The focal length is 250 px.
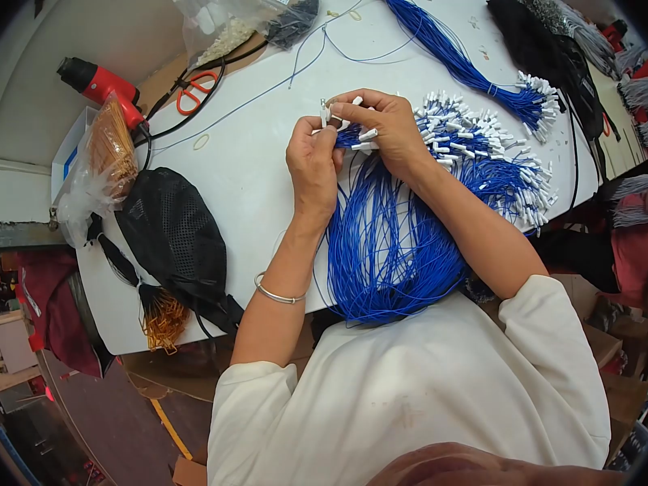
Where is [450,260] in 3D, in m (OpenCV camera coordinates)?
(0.161, 0.021, 0.290)

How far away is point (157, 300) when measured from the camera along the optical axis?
0.322m

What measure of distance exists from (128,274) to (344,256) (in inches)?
14.89

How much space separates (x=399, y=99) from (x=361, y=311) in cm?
26.6

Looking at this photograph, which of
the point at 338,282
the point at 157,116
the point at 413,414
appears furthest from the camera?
the point at 157,116

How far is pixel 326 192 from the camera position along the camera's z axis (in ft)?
0.843

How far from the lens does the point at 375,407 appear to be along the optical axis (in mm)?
178

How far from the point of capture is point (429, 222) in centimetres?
29.2

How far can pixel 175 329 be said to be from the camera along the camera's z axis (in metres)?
0.327

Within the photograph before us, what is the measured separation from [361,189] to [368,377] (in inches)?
8.67

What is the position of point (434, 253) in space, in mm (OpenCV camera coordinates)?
(138, 12, 292)

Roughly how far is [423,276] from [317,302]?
14.3cm

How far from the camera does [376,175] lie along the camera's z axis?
30.8 centimetres

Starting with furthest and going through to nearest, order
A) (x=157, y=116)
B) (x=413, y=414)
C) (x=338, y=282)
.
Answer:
(x=157, y=116) > (x=338, y=282) > (x=413, y=414)

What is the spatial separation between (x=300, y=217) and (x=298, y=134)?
94mm

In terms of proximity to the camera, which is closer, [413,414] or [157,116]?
[413,414]

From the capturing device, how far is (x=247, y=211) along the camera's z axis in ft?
1.118

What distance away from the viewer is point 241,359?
0.284 meters

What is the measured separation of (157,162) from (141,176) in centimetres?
4.0

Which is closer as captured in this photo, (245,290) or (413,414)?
(413,414)

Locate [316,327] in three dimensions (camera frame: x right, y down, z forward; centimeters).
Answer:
(-1.8, 19.6, 55.8)

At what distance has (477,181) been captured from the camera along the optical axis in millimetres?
280

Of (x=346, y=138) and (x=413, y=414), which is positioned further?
(x=346, y=138)
